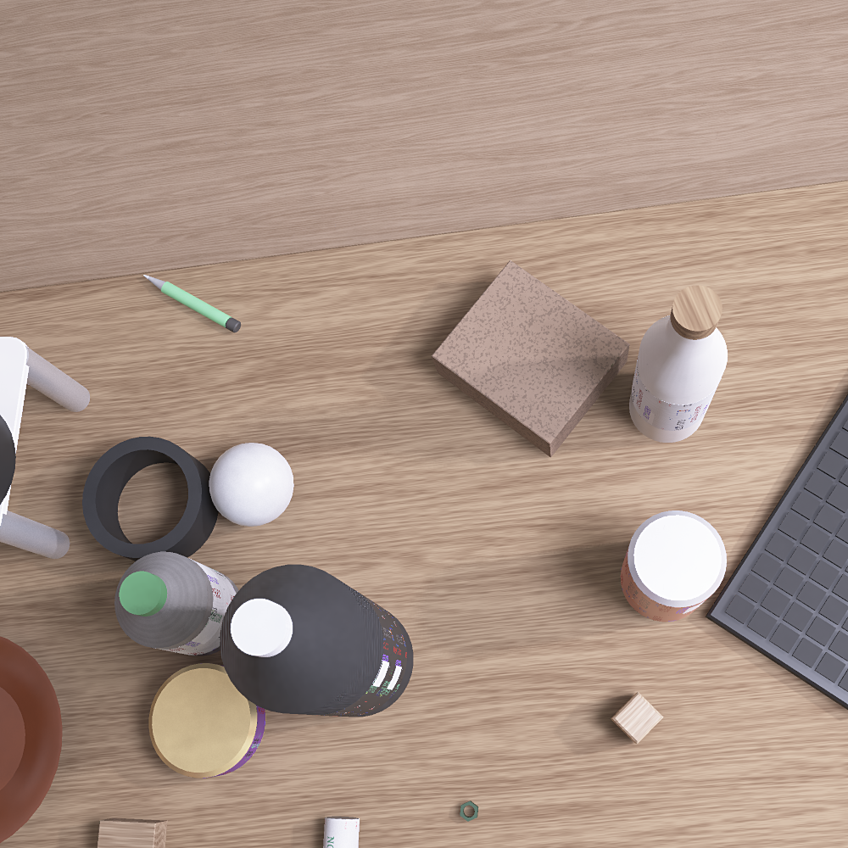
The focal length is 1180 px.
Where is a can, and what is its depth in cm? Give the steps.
Pixel: (204, 722)
Edge pixels: (163, 682), (242, 764)
Span in the image = √((242 - 163)² + (764 - 682)²) = 114 px
Physical span ≈ 8.7 cm
Distance from the camera = focal length × physical span / span in the image = 1180 × 8.7 / 114 = 90.1 cm
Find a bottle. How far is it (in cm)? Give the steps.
Pixel: (313, 645)
Edge pixels: (313, 714), (321, 570)
Span in the image = √((321 - 313)² + (714 - 570)²) = 144 px
Physical span ≈ 8.4 cm
Distance from the camera = focal length × physical span / span in the image = 1180 × 8.4 / 144 = 68.8 cm
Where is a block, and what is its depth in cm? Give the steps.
Pixel: (637, 717)
Edge pixels: (623, 731), (649, 704)
Span in the image = √((649 - 623)² + (731 - 704)²) = 37 px
Physical span ≈ 2.7 cm
Distance from the camera = focal length × physical span / span in the image = 1180 × 2.7 / 37 = 86.1 cm
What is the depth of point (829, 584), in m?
0.881
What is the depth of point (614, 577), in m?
0.917
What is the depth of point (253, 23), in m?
2.149
